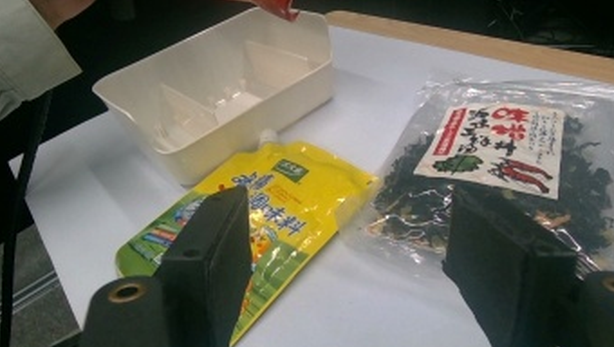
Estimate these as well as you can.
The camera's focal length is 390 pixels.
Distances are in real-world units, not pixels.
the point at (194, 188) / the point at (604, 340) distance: 35.1 centimeters
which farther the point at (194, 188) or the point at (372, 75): the point at (372, 75)
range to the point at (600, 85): 37.3 centimeters
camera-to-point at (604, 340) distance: 5.3 centimeters
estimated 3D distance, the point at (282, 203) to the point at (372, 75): 25.0 centimeters
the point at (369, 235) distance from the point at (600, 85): 28.1 centimeters
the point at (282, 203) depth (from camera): 32.8 centimeters
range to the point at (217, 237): 7.7 centimeters
